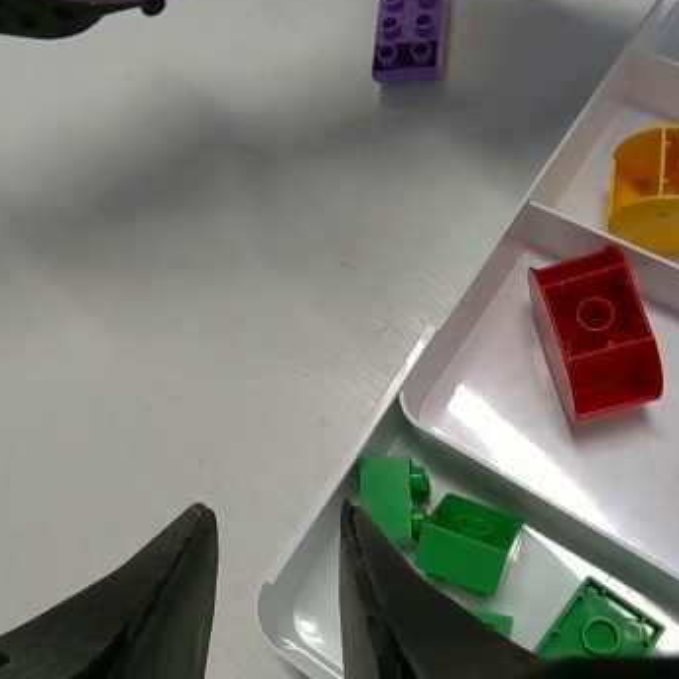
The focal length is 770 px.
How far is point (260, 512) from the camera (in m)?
0.340
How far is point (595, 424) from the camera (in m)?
0.308
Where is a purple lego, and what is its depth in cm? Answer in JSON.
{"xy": [412, 28], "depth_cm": 36.4}
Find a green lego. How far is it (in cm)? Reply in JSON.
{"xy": [469, 536], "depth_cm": 28.7}
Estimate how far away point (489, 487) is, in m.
0.309
